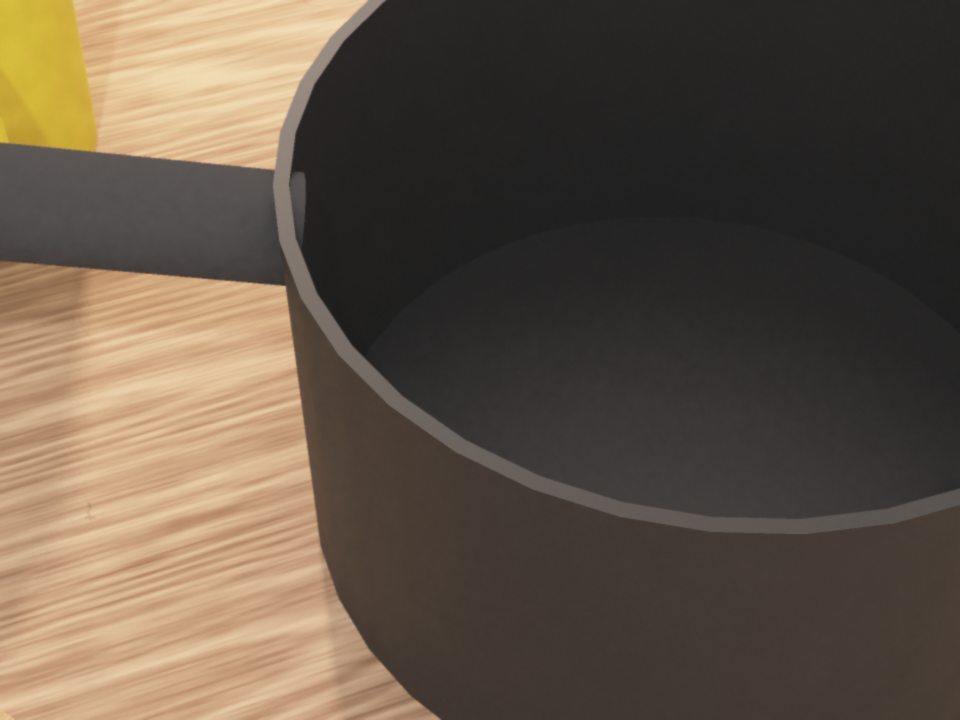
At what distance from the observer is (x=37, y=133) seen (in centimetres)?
47.3

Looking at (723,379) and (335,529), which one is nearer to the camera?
(335,529)

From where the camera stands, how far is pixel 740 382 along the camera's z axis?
0.453m

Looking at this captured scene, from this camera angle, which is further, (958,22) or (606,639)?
(958,22)

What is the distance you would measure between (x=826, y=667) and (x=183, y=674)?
136 mm

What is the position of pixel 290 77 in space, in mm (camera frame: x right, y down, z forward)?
(-51, -76, 528)

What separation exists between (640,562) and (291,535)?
0.125 m

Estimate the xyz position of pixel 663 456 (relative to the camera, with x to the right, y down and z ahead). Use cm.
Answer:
(4.1, 2.2, 43.8)

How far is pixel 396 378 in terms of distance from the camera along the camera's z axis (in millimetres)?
453

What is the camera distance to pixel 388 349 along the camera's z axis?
1.505 feet

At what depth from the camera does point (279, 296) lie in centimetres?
47.5

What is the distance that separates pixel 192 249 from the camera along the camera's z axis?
1.183ft

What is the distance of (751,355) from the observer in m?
0.458

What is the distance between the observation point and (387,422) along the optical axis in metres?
0.334

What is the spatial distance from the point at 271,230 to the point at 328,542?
0.254 ft

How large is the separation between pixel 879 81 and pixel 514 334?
102mm

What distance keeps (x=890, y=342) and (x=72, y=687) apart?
8.00 inches

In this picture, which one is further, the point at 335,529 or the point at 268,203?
the point at 335,529

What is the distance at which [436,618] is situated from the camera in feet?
1.210

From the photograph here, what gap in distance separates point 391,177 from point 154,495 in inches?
3.47

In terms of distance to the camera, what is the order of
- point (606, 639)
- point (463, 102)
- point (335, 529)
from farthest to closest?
point (463, 102), point (335, 529), point (606, 639)

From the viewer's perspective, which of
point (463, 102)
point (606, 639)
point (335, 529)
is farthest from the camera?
point (463, 102)

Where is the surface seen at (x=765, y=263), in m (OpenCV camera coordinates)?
(0.070, -0.024, 0.478)
